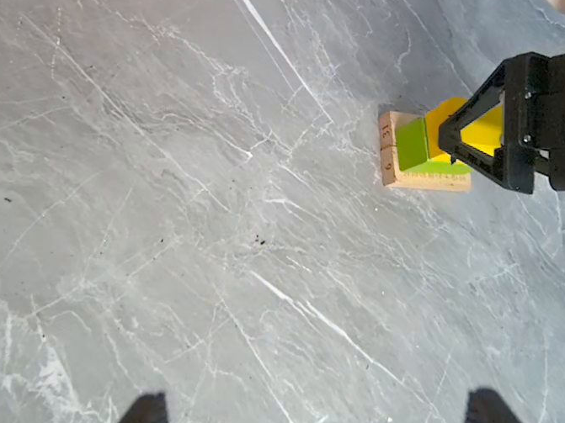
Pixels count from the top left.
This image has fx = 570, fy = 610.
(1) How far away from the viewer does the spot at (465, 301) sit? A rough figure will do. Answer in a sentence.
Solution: The depth of the spot at (465, 301) is 422 millimetres.
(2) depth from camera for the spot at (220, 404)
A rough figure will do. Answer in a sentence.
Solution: Along the camera's viewing axis, the spot at (220, 404) is 328 millimetres out.
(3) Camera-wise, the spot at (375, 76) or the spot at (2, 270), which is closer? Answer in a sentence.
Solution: Of the spot at (375, 76) and the spot at (2, 270), the shallower in depth is the spot at (2, 270).
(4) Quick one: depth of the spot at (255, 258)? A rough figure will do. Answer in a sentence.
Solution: From the viewpoint of this photo, the spot at (255, 258) is 350 millimetres away.
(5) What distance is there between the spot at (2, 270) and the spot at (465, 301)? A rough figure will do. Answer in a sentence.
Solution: The distance of the spot at (2, 270) from the spot at (465, 301) is about 300 millimetres.
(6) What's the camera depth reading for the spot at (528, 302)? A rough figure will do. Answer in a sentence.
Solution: From where the picture was taken, the spot at (528, 302) is about 453 millimetres away.
